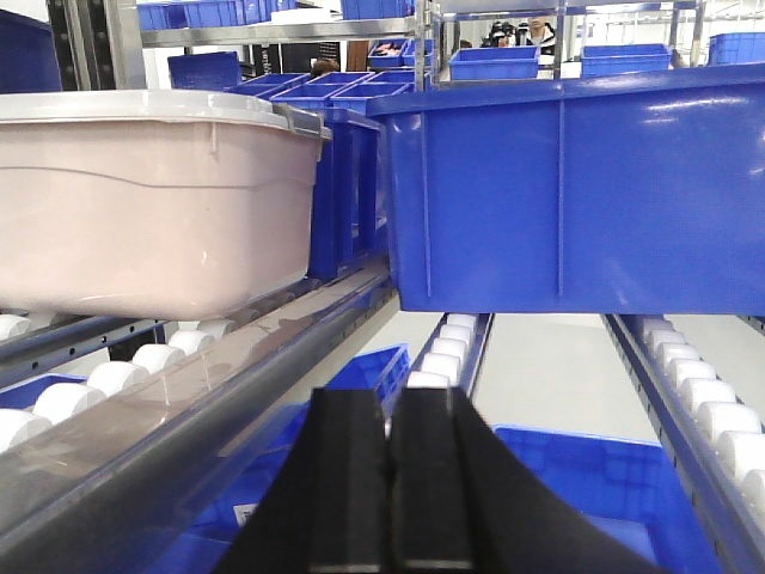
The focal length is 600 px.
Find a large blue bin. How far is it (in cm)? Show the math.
Pixel: (623, 202)
Endpoints: (567, 80), (567, 311)
Apparent size = 311 - 80 = 231 px
Actual size ≈ 16.6 cm
Distance from the camera = focal length × actual size / apparent size = 600 × 16.6 / 231 = 43.1 cm
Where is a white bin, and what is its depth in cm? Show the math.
Pixel: (152, 203)
Endpoints: (164, 91), (164, 317)
Apparent size = 317 - 91 = 226 px
Actual size ≈ 14.8 cm
Distance from the camera = focal length × actual size / apparent size = 600 × 14.8 / 226 = 39.3 cm
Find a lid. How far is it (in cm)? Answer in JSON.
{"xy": [171, 107], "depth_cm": 35.4}
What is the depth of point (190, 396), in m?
0.24
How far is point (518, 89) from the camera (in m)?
0.42
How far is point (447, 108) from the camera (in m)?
0.43
